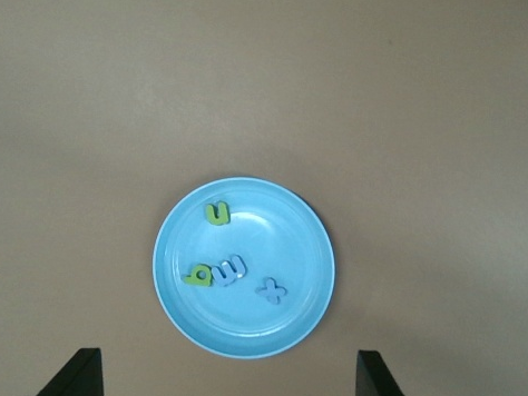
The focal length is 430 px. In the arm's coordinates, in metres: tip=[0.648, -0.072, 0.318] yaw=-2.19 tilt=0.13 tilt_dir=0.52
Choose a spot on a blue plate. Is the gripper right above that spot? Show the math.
Blue plate: at (251, 313)
Spot straight below the gripper: (282, 256)
Offset right in the image ≈ -0.037 m
Offset up in the image ≈ -0.066 m
Image right, in the arm's axes = (cos(yaw), sin(yaw)) = (cos(-2.19), sin(-2.19)) = (-0.580, -0.814)
Image up, in the arm's axes = (-sin(yaw), cos(yaw)) = (0.814, -0.580)
Move = offset right × image right + offset up × image up = -0.037 × (-0.580, -0.814) + (-0.066) × (0.814, -0.580) = (-0.032, 0.068) m
Target = tip + move = (0.648, -0.072) + (-0.032, 0.068) = (0.616, -0.004) m
Distance to move = √((-0.032)² + 0.068²) = 0.075 m
Lined up (within 0.02 m)? 0.075 ≥ 0.02, so no
